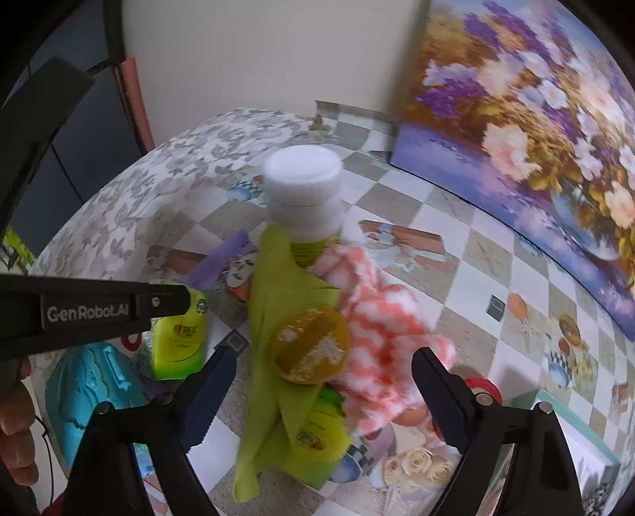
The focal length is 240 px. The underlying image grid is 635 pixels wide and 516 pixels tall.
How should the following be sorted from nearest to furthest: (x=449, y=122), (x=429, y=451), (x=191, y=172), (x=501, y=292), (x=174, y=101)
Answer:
(x=429, y=451) < (x=501, y=292) < (x=449, y=122) < (x=191, y=172) < (x=174, y=101)

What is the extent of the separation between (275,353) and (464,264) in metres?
0.203

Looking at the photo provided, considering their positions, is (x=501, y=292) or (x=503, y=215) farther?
(x=503, y=215)

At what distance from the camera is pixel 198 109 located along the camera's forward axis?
0.623 meters

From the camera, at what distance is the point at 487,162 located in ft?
0.769

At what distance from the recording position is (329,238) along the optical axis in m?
0.167

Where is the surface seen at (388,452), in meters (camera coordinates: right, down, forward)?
(0.047, 0.121, 0.135)

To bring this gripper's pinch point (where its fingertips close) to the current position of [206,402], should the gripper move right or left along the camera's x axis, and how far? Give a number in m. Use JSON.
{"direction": "left", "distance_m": 0.044}

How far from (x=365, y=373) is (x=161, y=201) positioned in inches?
13.50

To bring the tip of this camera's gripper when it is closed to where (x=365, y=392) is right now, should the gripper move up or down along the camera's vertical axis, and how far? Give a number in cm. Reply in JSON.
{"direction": "down", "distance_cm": 3.1}

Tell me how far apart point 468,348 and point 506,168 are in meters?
0.236

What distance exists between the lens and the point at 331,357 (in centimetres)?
13.2

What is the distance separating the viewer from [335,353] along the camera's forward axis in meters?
0.133

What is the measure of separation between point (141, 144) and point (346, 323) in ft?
5.128

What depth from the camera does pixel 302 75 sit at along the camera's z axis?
0.382 m

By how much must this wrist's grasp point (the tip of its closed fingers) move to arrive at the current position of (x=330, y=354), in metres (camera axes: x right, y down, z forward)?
(0.004, 0.006, 0.004)

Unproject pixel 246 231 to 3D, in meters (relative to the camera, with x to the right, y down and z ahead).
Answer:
(-0.079, -0.051, 0.246)

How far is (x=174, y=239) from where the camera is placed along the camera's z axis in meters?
0.242

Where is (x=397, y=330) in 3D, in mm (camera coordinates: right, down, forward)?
(50, 34, 156)

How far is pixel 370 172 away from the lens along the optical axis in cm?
30.9

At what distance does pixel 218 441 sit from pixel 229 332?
9.0 cm

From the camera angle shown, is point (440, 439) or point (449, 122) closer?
point (440, 439)

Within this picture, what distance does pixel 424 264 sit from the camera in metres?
0.222

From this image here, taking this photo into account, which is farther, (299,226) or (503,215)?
(503,215)

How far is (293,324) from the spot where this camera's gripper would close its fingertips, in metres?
0.033

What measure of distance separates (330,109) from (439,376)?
0.440 metres

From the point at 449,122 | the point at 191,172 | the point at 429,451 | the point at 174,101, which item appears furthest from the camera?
the point at 174,101
